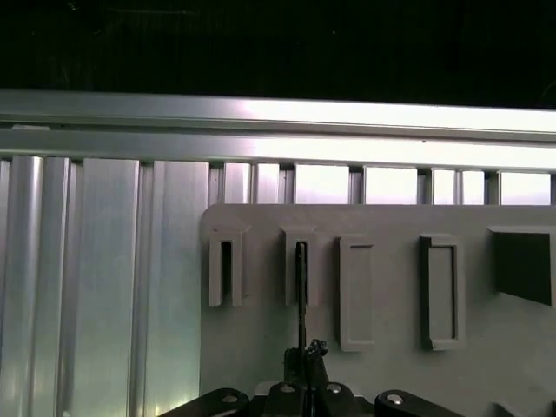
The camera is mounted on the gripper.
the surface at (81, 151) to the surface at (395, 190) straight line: 177 millimetres
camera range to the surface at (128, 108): 189 millimetres
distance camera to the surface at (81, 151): 189 millimetres
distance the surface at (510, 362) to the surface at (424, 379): 49 millimetres
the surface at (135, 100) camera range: 190 millimetres
